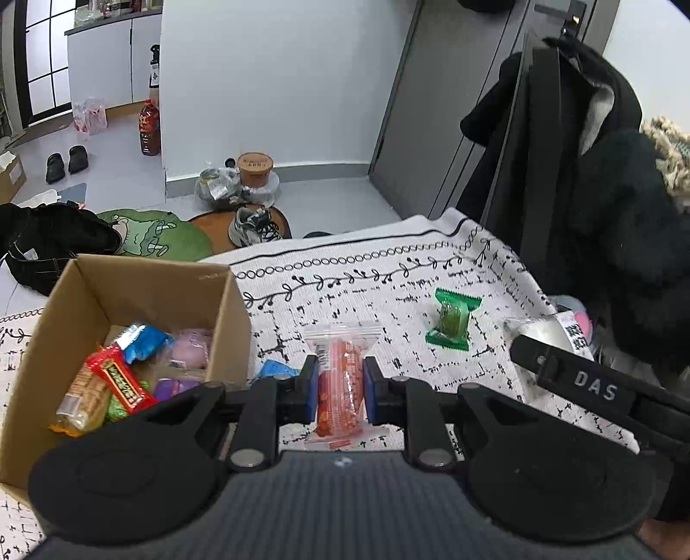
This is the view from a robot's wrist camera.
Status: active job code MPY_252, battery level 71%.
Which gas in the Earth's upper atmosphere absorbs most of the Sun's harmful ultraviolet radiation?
Ozone
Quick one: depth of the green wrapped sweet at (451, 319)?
309 mm
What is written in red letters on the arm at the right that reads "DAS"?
The letters "DAS" on the arm are white or light grey, not red.
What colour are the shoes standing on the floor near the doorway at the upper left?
The shoes near the doorway are black.
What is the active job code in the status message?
MPY_252
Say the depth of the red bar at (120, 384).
190 mm
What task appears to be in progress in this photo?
The gripper appears to be moving packaged snacks between the cloth-covered surface and the cardboard box.
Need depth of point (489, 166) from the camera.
526 mm
